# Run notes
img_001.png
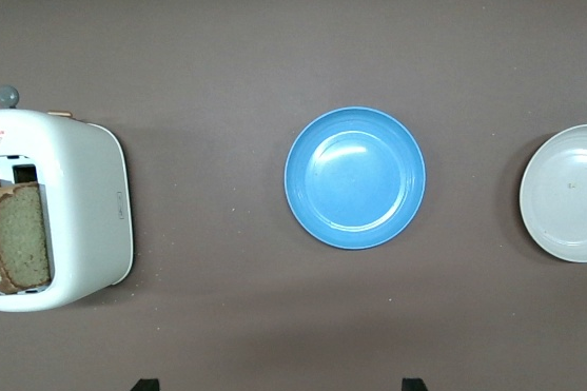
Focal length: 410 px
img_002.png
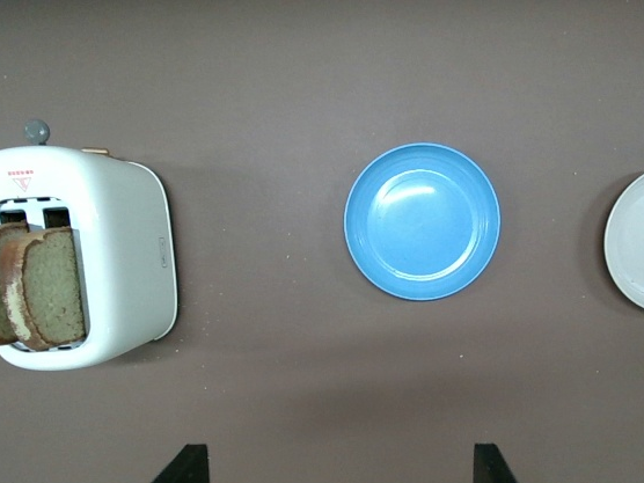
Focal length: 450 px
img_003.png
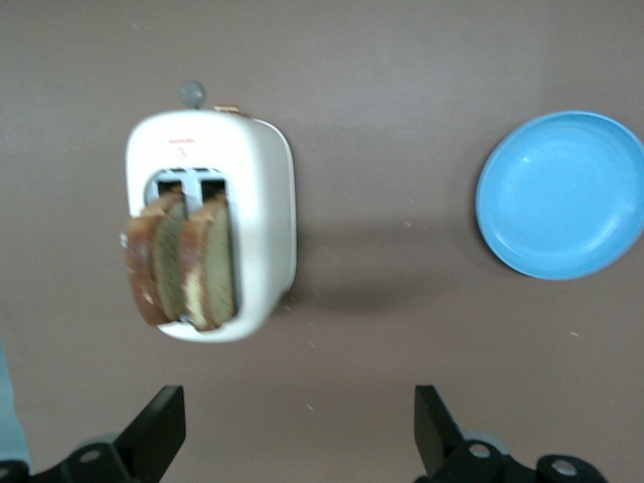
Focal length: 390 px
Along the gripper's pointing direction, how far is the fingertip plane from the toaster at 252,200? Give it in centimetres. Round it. 20 centimetres
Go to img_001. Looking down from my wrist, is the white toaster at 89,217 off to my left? Yes
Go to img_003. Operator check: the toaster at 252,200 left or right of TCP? Left
